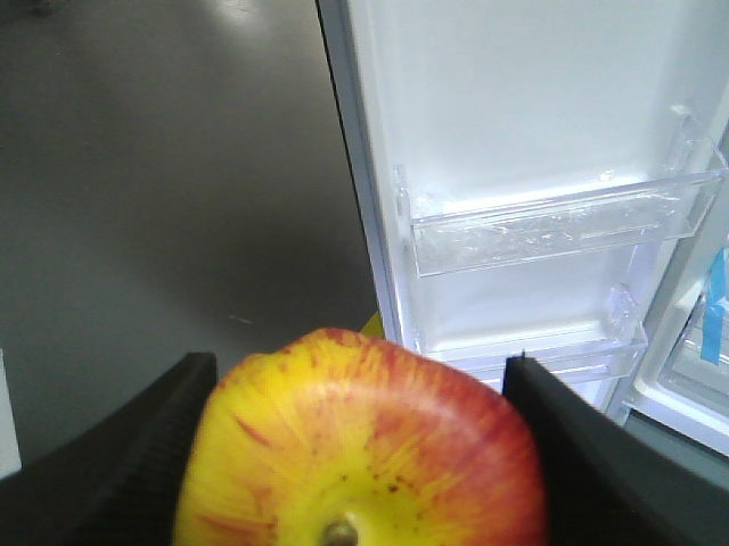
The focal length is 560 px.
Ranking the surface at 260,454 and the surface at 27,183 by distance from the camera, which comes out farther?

Comparing the surface at 27,183 and the surface at 260,454, the more distant object is the surface at 27,183.

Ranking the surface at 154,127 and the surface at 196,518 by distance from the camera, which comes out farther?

Comparing the surface at 196,518 and the surface at 154,127, the more distant object is the surface at 154,127.

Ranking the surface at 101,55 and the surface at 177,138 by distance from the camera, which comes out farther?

Comparing the surface at 177,138 and the surface at 101,55, the more distant object is the surface at 101,55.

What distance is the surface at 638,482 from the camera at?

The surface at 638,482 sits 0.07 meters from the camera.

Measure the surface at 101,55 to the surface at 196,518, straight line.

The actual distance between the surface at 101,55 and the surface at 196,518 is close to 2.80 meters.

